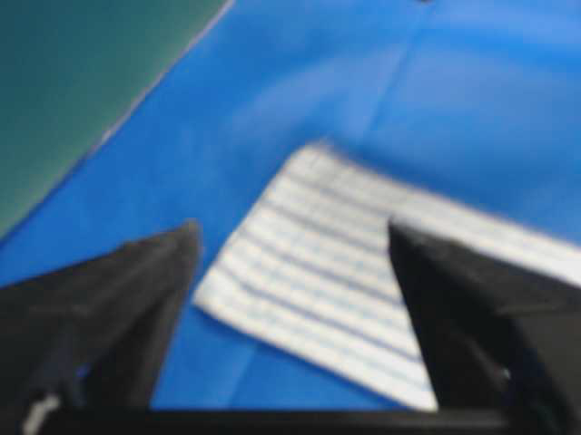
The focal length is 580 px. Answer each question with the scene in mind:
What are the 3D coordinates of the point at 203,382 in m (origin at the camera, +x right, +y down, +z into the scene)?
(-0.039, 0.087, 0.298)

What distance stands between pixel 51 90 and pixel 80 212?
76mm

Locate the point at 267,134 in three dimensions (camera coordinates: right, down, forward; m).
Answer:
(-0.009, -0.056, 0.405)

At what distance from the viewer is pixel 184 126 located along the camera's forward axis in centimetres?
40.8

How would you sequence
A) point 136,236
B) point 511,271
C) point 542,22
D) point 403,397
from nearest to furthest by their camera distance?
point 511,271, point 403,397, point 136,236, point 542,22

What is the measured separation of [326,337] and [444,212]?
4.60 inches

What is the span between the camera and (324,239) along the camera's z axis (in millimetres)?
351

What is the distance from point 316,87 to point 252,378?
0.231m

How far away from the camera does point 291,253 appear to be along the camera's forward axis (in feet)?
1.133

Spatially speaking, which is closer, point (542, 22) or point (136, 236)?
point (136, 236)

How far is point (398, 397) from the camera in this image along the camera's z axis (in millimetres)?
294

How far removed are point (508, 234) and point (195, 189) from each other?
198 millimetres

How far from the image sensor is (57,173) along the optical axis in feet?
1.219

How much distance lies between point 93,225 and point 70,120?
71mm

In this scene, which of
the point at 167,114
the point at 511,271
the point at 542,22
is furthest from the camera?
the point at 542,22

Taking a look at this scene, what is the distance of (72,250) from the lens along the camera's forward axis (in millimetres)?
344

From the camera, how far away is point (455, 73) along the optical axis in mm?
449

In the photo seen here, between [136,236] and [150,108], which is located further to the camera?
[150,108]

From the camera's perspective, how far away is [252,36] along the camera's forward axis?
472mm

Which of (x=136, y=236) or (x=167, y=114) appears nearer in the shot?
(x=136, y=236)

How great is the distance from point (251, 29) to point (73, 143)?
0.609 feet

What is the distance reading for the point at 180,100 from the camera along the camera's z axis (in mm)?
425

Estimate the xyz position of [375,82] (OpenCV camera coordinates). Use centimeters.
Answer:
(7.2, -10.0, 44.0)
